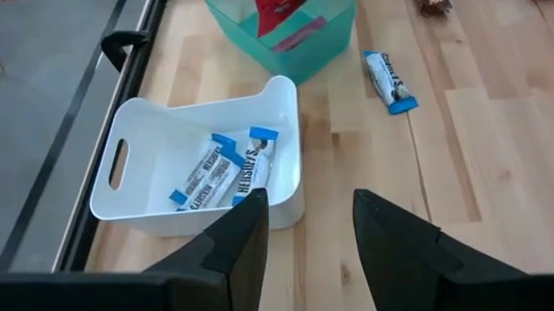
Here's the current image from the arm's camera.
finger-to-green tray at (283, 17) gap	37 cm
